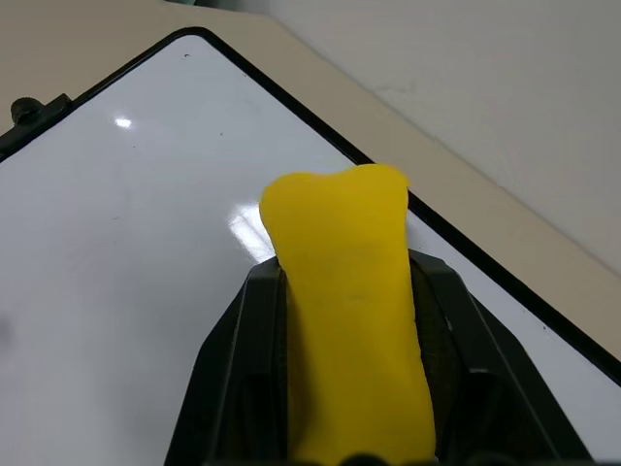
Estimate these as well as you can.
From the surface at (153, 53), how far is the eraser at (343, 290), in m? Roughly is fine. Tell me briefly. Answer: Straight line: 0.11 m.
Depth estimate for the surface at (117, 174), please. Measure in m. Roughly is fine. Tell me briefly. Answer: Close to 0.12 m.
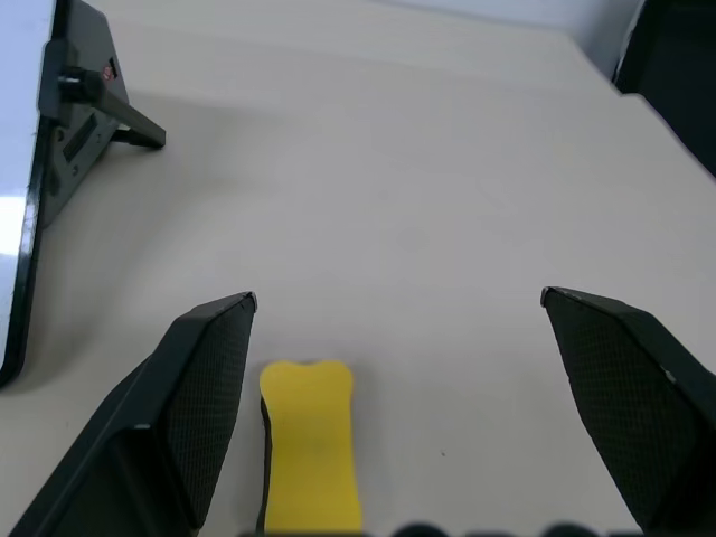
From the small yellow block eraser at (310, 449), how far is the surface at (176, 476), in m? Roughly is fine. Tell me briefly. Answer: Straight line: 0.09 m.
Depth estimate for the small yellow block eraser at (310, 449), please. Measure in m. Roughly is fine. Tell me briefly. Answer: Close to 0.15 m.
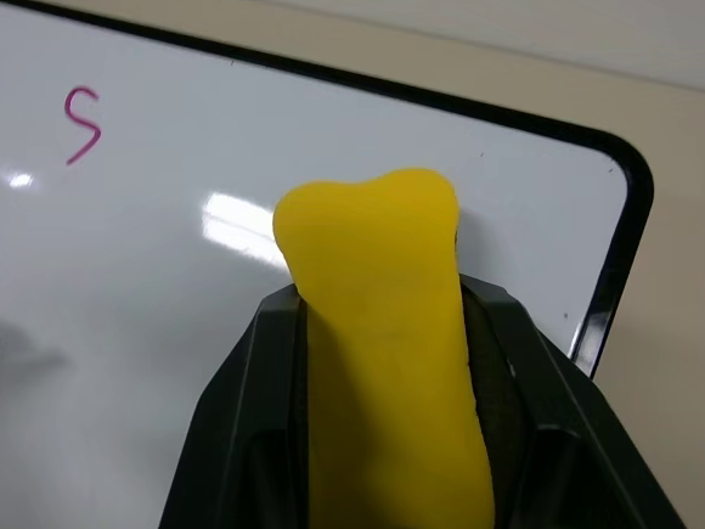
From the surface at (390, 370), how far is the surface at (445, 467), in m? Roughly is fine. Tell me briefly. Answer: Straight line: 0.02 m.
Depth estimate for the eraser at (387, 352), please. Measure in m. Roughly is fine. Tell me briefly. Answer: Close to 0.09 m.
